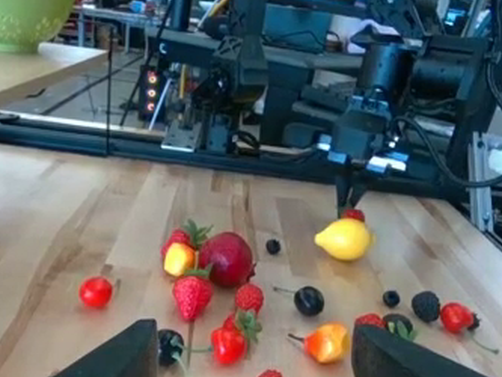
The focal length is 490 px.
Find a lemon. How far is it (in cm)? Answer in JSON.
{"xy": [344, 240], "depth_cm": 51.8}
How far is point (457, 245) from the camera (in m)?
0.60
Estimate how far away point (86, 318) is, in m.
0.38
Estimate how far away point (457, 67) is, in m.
0.51
